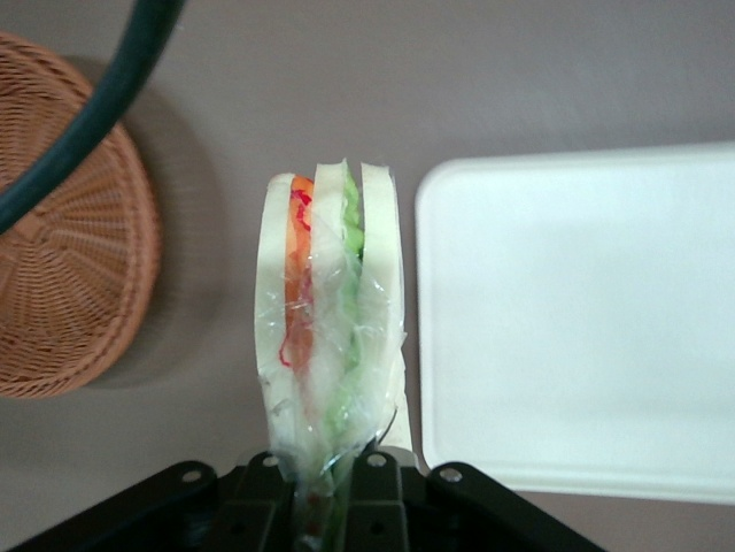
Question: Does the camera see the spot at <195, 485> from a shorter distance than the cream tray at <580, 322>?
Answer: yep

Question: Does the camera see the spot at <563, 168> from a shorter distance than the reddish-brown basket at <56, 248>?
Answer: yep

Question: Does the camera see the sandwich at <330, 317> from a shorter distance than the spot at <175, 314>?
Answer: yep

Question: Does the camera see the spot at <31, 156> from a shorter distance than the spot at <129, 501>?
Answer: nope

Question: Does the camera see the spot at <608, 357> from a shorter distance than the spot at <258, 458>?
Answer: nope

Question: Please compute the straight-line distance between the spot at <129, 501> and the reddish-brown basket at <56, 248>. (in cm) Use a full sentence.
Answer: As the crow flies, the spot at <129, 501> to the reddish-brown basket at <56, 248> is 37.4 cm.

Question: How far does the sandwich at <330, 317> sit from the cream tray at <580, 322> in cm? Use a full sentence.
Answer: The distance separating the cream tray at <580, 322> and the sandwich at <330, 317> is roughly 26.6 cm.

